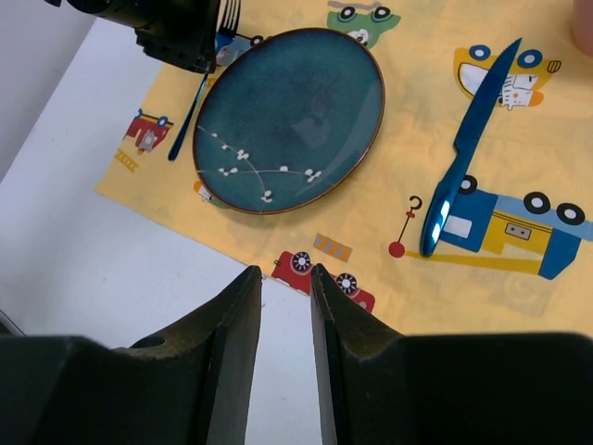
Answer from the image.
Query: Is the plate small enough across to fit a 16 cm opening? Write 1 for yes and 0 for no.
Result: 0
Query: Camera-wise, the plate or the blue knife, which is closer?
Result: blue knife
